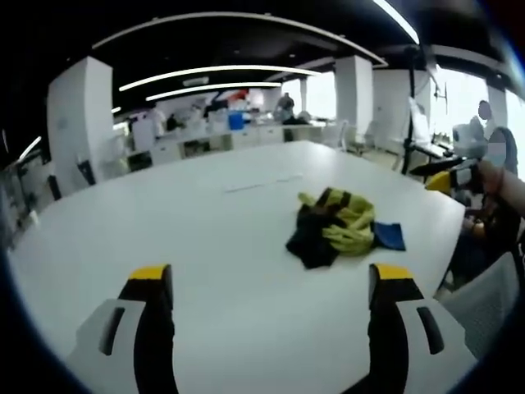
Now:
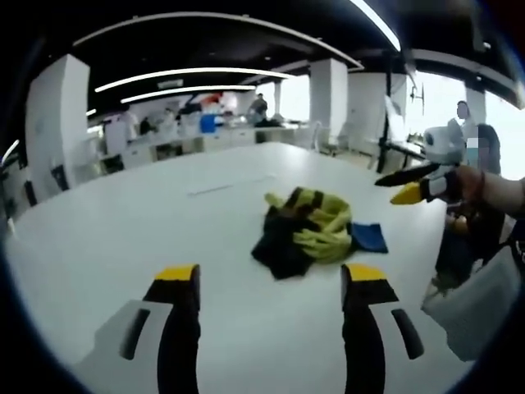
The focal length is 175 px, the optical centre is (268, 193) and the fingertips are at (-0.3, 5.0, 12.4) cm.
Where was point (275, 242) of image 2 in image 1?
[306, 237]
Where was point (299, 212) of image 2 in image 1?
[329, 210]
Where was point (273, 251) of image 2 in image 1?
[305, 244]
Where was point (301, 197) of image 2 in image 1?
[331, 197]
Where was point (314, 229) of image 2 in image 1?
[341, 225]
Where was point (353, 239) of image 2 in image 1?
[376, 236]
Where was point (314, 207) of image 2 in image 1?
[342, 206]
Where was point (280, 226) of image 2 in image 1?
[310, 222]
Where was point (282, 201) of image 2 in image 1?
[314, 200]
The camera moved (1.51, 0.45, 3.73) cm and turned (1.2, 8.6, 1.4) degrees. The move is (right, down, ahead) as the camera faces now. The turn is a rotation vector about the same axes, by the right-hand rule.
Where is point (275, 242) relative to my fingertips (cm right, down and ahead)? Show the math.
Match in image 1: (306, 237)
Lens distortion: small
Corrected for the turn = (306, 237) rotated by (-1.2, -8.6, -1.4) degrees = (280, 239)
Disparity in x = 280 - 275 = 5 px, too small to triangulate
Depth ≈ 27.9 cm
Right of the camera ≈ 1.1 cm
Down from the camera ≈ 8.1 cm
From the fingertips = (right, down, depth) - fingertips = (1.1, 8.1, 27.9) - (-0.3, 5.0, 12.4) = (1.4, 3.1, 15.5) cm
Between the fingers? no
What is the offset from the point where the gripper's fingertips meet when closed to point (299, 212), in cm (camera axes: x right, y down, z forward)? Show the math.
Match in image 1: (329, 210)
Lens distortion: small
Corrected for the turn = (329, 210) rotated by (-1.2, -8.6, -1.4) degrees = (301, 212)
Disparity in x = 301 - 299 = 2 px, too small to triangulate
Depth ≈ 30.7 cm
Right of the camera ≈ 5.6 cm
Down from the camera ≈ 3.3 cm
From the fingertips = (right, down, depth) - fingertips = (5.6, 3.3, 30.7) - (-0.3, 5.0, 12.4) = (5.9, -1.7, 18.3) cm
Between the fingers? no
